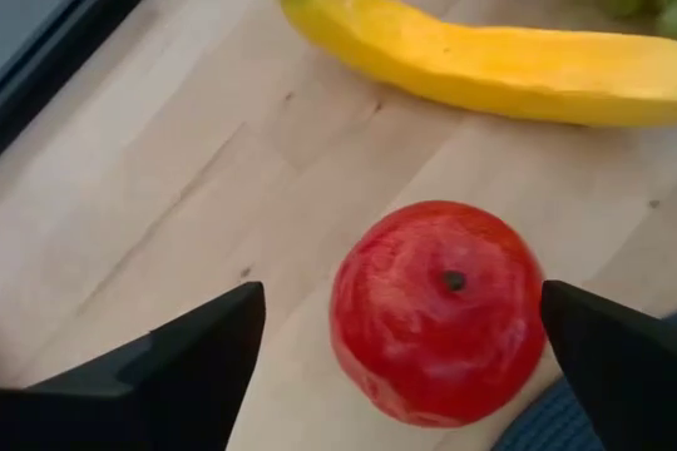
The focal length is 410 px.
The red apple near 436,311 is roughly 2.8in across.
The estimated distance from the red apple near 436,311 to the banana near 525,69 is 4.4in.
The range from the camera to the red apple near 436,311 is 4.7in.
